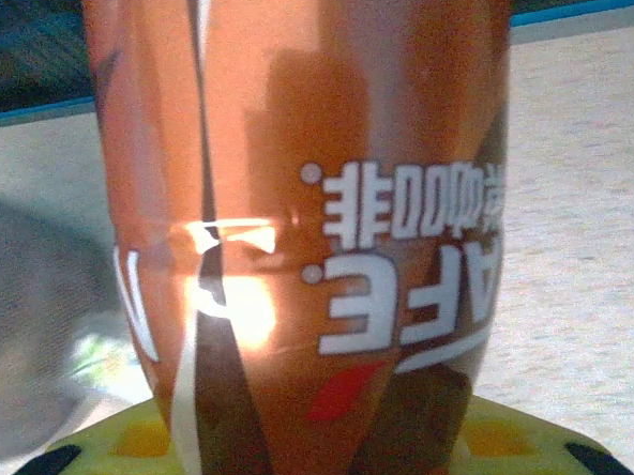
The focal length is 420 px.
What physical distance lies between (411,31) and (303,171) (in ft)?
0.069

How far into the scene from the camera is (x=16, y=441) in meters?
0.318

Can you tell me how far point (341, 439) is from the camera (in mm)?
50

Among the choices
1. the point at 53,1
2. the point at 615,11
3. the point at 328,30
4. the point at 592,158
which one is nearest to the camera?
the point at 328,30

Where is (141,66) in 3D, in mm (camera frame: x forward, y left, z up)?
(52, 22, 21)

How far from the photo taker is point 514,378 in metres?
0.242

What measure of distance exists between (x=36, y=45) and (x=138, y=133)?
1.660ft

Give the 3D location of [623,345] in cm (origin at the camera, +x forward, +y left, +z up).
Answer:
(22.7, -16.8, -5.9)

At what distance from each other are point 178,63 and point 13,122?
0.650 metres

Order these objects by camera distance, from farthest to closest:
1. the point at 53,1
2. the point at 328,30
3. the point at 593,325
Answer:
1. the point at 53,1
2. the point at 593,325
3. the point at 328,30

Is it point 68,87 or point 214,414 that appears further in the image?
point 68,87

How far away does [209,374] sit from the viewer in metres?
0.051

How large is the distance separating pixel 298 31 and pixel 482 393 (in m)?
0.250

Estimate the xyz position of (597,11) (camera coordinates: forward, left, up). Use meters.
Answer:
(0.299, -0.199, 0.161)

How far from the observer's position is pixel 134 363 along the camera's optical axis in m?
0.271

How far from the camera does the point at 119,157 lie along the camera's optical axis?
57 mm

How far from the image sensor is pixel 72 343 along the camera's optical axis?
0.289 metres

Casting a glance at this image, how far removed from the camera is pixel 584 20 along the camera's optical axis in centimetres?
29.9

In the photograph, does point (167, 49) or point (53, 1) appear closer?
point (167, 49)

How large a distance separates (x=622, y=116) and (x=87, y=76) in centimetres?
50.9

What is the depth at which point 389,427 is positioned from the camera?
51 mm

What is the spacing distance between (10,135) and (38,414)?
392 millimetres

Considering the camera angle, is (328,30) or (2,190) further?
(2,190)
